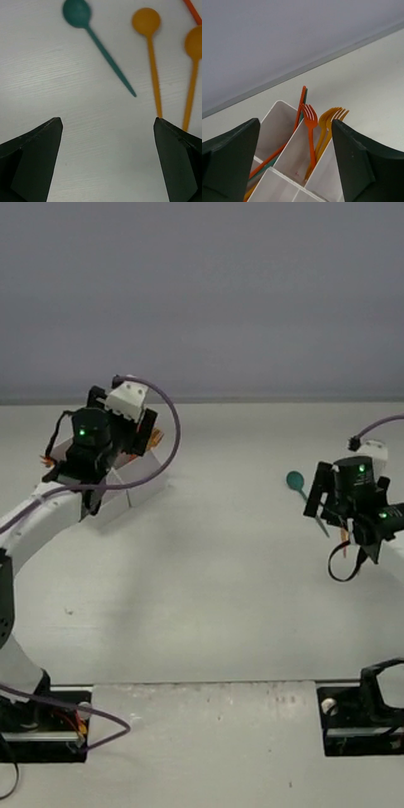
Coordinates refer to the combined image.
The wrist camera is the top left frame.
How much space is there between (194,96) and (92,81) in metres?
0.15

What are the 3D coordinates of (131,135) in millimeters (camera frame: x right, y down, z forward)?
(45, 51, 282)

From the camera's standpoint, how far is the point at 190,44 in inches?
10.23

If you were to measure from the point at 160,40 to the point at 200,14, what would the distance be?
0.217 feet

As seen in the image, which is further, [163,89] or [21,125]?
[21,125]

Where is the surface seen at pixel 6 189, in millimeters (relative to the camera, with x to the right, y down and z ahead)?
(-35, 33, 73)

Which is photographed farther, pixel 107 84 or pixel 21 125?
pixel 21 125

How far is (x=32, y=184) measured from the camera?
0.315ft

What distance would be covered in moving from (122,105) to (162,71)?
0.245 feet

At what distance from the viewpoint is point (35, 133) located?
4.26 inches

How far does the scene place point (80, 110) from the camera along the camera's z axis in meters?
0.29

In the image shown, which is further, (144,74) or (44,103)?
(44,103)

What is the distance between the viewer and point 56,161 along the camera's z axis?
29.9 cm

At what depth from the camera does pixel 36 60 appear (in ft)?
0.98

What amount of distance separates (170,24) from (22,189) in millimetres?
271

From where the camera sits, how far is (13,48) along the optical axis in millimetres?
303

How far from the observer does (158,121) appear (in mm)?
135
